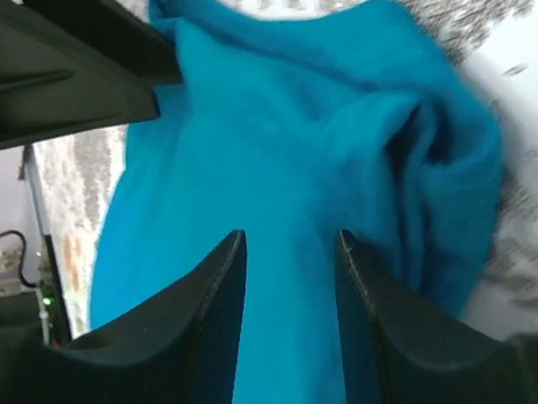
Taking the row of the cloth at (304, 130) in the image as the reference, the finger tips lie below it.
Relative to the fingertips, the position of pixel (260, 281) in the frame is lower.
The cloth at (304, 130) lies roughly 35 mm from the fingertips.
